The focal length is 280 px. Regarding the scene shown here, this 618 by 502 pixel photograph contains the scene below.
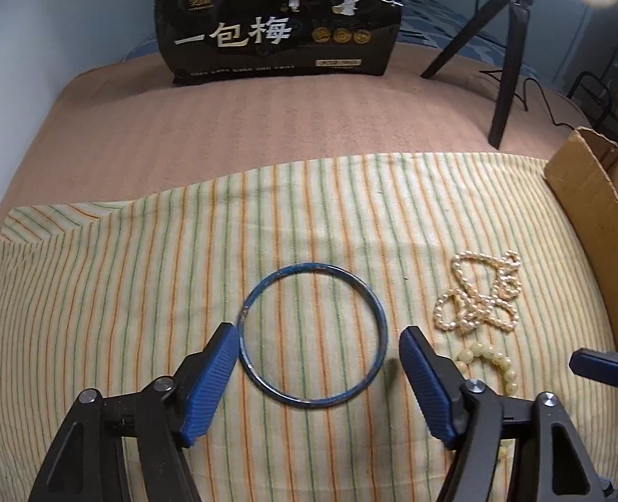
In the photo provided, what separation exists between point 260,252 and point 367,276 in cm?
5.6

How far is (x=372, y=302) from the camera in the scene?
0.434ft

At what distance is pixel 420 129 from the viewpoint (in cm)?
20.5

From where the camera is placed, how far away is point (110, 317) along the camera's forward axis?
120mm

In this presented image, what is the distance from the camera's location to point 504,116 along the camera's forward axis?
19.7 centimetres

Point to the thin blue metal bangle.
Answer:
[313,336]

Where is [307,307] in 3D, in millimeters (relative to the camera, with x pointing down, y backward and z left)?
(27, -130, 1)

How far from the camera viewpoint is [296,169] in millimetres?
169

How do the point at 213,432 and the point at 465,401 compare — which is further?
the point at 213,432

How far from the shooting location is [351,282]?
5.39 inches

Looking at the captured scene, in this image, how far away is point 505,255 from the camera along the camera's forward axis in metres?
0.146

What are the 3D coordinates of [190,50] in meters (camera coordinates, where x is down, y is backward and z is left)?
(-0.194, -0.200, 0.115)

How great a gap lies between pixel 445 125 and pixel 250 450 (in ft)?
0.906

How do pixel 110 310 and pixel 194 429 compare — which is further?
pixel 110 310

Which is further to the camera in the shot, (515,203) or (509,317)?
(515,203)

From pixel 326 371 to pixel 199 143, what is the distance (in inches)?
6.92

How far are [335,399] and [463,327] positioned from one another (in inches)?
2.94

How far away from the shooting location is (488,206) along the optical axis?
16.4 centimetres
